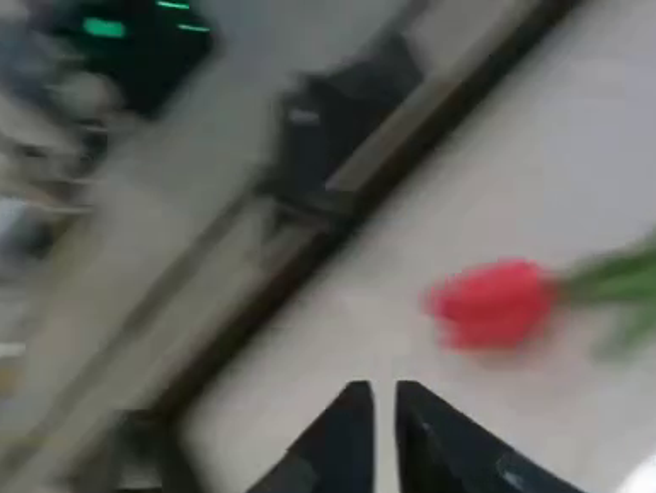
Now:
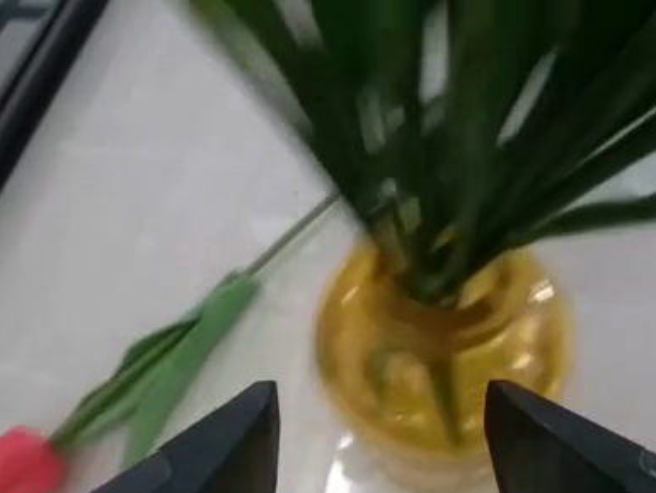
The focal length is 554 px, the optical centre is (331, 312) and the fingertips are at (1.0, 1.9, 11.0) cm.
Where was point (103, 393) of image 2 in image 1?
[615, 258]
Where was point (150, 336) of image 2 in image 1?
out of view
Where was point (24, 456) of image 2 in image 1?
[517, 290]
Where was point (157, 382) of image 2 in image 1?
out of view
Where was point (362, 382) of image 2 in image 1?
out of view
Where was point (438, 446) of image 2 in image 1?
out of view
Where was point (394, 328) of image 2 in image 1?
out of view
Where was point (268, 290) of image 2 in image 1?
out of view
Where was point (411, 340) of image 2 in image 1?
out of view
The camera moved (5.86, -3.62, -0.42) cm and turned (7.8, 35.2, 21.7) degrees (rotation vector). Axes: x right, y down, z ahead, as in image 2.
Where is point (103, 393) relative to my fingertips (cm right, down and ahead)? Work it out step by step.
Same point in image 1: (615, 258)
Lens distortion: small
With the camera's turn undone = (615, 258) rotated by (-7.8, -35.2, -21.7) degrees = (237, 306)
Disparity in x = 237 − 103 = 134 px
Pixels from centre = 237 − 331 = -94 px
Depth = (focal length × move right − pixels from centre × move ahead) / disparity = (554 × 5.86 − (-94) × (-0.42)) / 134 = (3246.44 − 39.48) / 134 = 3206.96 / 134 = 23.9 cm
Right of the camera = (x − centre x) × depth / focal length = (103 − 331) × 23.9 / 554 = -9.8 cm
Down from the camera = (y − centre y) × depth / focal length = (393 − 312) × 23.9 / 554 = 3.5 cm
Offset = (right, down, depth) − fingertips = (-9.8, 3.5, 23.9) − (1.0, 1.9, 11.0) = (-10.8, 1.6, 12.9) cm
Is that point where the fingertips would close? no
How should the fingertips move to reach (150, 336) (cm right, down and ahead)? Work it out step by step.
Same point in image 1: out of view, so can't triangulate
Depth by eye ≈ 24.1 cm
Right of the camera = (x − centre x) × depth / focal length = (150 − 331) × 24.1 / 554 = -7.9 cm
Down from the camera = (y − centre y) × depth / focal length = (336 − 312) × 24.1 / 554 = 1.0 cm
Offset = (right, down, depth) − fingertips = (-7.9, 1.0, 24.1) − (1.0, 1.9, 11.0) = (-8.9, -0.9, 13.1) cm
Is that point where the fingertips would close? no
